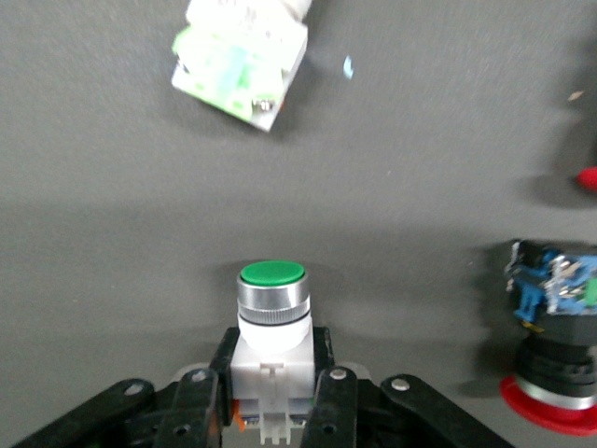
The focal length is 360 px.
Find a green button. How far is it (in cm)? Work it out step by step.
Pixel: (274, 273)
Opposite edges: (241, 273), (304, 273)
Size in pixels = 304 - 241 = 63 px
Real size ≈ 2.6 cm
Distance from the camera = focal length · real size / size in pixels = 360 · 2.6 / 63 = 14.9 cm
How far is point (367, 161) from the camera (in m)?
0.152
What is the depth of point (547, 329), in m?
0.144
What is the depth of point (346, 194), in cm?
15.4
